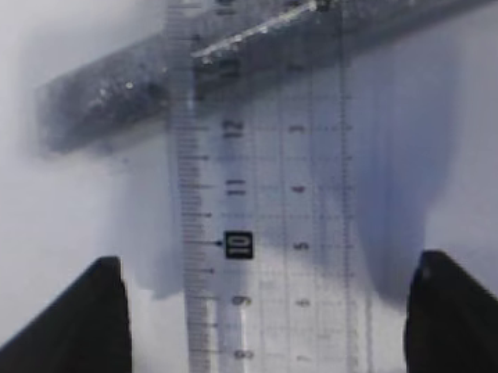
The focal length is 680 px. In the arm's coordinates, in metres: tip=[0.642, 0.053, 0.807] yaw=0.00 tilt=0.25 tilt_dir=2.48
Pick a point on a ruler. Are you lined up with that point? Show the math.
Ruler: pixel (261, 185)
Going straight down, the gripper lands at: (264, 273)
Offset right in the picture ≈ 0.000 m
Offset up in the picture ≈ 0.018 m
Picture right, in the arm's axes = (cos(yaw), sin(yaw)) = (cos(0.00), sin(0.00)) = (1.000, 0.000)
Picture up, in the arm's axes = (-sin(yaw), cos(yaw)) = (0.000, 1.000)
Move = offset right · picture right + offset up · picture up = 0.000 · (1.000, 0.000) + 0.018 · (0.000, 1.000) = (0.000, 0.018) m
Goal = tip + move = (0.642, 0.053) + (0.000, 0.018) = (0.642, 0.071) m
Distance to move = √(0.000² + 0.018²) = 0.018 m
Lined up (within 0.02 m)? 0.018 < 0.02, so yes
